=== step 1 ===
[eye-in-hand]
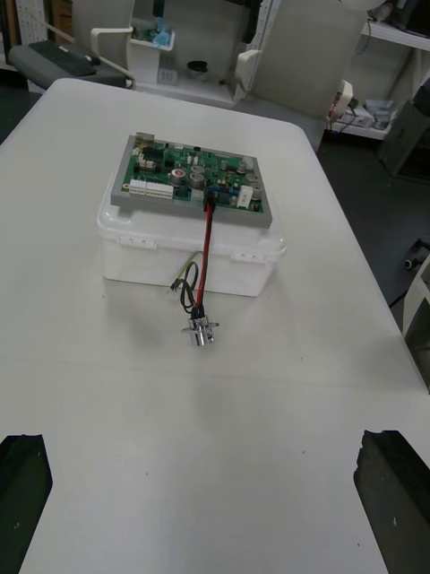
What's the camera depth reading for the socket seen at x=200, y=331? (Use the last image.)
1.3 feet

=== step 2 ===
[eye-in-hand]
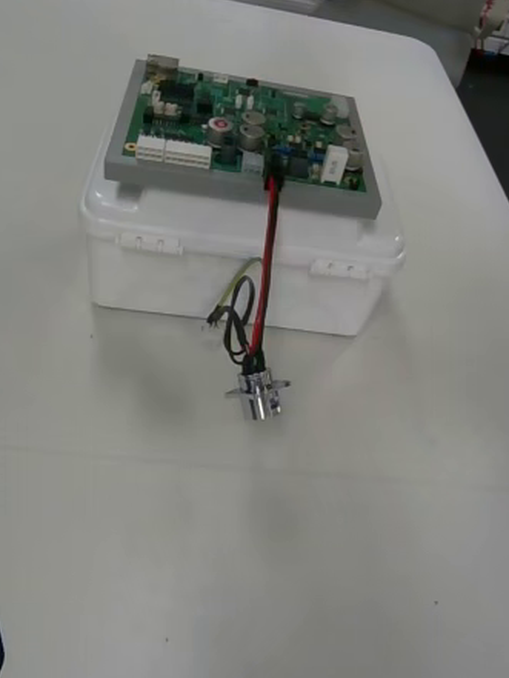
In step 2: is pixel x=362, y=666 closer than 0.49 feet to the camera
No

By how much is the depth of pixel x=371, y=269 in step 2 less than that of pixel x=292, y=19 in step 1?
3.9 feet

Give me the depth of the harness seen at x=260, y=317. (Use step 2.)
1.3 feet

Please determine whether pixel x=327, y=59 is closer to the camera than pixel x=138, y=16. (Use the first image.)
Yes

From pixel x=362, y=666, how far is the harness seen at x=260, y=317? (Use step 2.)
0.7 feet

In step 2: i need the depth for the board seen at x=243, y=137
1.4 feet

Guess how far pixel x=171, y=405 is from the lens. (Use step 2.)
1.5 feet

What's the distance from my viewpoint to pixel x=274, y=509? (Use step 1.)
1.1 feet

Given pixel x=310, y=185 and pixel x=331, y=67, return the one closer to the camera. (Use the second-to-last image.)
Pixel x=310, y=185

